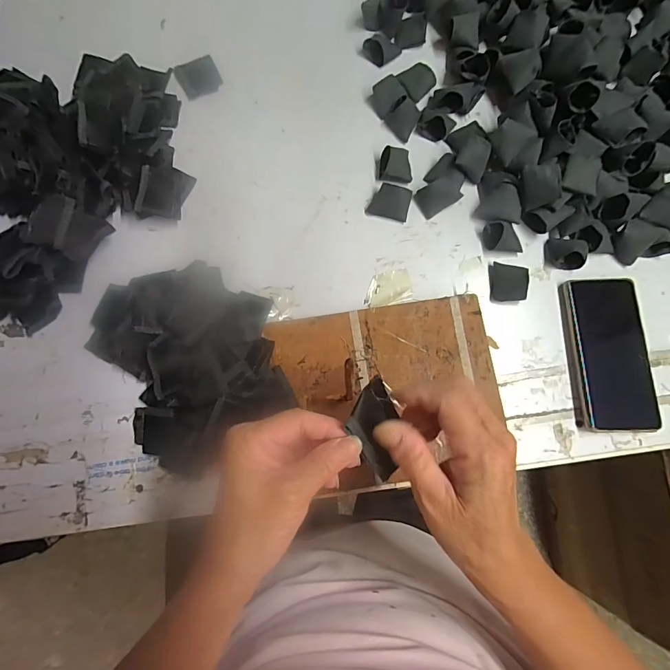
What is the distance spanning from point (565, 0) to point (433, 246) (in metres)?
0.360

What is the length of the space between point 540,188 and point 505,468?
0.334 m

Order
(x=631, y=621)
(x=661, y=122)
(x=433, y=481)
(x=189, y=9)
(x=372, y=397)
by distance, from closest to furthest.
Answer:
(x=433, y=481), (x=372, y=397), (x=661, y=122), (x=189, y=9), (x=631, y=621)

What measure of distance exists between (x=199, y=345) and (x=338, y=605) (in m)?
0.249

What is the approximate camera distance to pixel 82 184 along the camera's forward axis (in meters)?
0.429

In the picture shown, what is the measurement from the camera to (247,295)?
1.389 ft

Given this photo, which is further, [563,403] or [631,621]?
[631,621]

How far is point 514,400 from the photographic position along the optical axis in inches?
16.22

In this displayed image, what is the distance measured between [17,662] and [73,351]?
47.91 inches

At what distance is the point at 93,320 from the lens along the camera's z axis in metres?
0.428

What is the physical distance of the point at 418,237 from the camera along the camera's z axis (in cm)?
45.0

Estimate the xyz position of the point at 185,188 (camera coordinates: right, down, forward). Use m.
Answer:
(-0.172, -0.169, 0.451)

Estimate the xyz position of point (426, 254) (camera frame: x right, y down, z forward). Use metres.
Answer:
(0.104, -0.092, 0.446)

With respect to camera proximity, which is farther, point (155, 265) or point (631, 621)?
point (631, 621)

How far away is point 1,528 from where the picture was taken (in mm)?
391

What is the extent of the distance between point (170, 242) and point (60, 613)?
124.9 cm

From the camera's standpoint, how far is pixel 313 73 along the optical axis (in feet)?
1.644

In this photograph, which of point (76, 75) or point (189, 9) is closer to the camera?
point (76, 75)

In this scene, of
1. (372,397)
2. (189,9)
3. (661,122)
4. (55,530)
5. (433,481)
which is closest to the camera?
(433,481)

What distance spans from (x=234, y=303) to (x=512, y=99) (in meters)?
0.407

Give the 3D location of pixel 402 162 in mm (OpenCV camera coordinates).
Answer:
(78, -201, 457)

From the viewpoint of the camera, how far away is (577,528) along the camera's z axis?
942mm

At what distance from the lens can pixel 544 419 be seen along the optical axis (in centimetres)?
41.0
